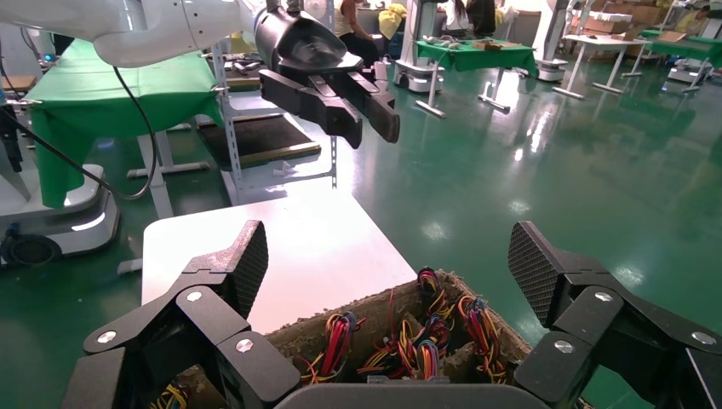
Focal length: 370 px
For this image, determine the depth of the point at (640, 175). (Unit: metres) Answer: about 2.748 metres
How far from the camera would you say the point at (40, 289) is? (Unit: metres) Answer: about 1.592 metres
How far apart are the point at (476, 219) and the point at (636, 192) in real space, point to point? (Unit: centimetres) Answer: about 123.9 centimetres
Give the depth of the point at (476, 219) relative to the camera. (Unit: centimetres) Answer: about 227.9 centimetres
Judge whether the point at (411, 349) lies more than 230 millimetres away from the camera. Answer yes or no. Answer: yes
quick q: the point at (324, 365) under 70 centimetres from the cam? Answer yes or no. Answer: yes
